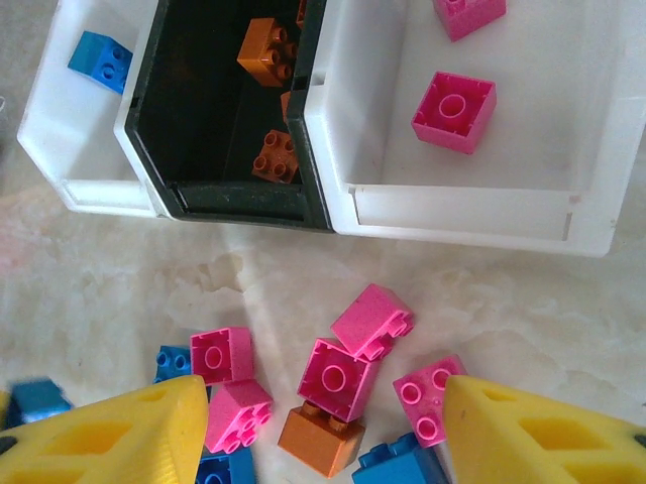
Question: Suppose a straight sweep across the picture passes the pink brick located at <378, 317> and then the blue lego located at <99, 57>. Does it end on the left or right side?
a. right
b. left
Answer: b.

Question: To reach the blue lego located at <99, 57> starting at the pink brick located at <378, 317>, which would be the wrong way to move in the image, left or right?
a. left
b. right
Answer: b.

